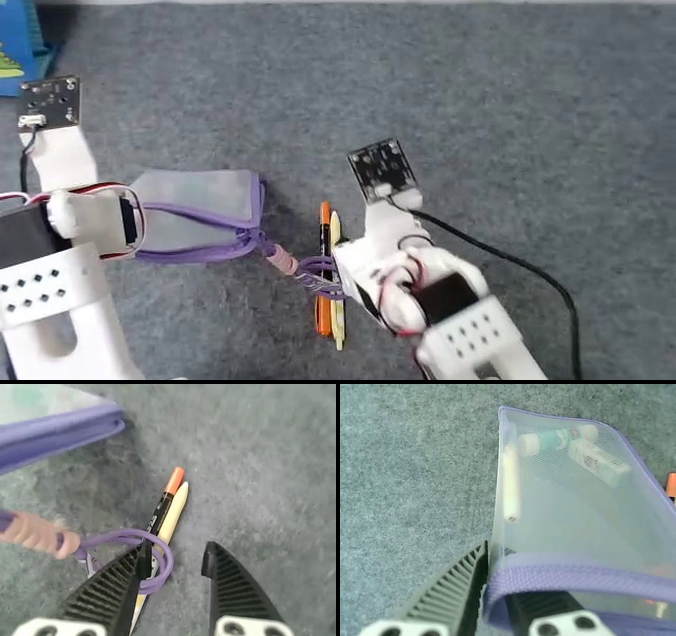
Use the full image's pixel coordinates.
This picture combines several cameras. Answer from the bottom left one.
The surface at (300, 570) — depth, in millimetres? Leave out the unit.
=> 193
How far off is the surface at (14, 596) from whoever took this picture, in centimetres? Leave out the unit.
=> 20.8
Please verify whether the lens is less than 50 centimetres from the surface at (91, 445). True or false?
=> True
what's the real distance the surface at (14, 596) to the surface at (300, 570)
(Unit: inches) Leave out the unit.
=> 9.5
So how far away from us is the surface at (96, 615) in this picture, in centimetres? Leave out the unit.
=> 8.2
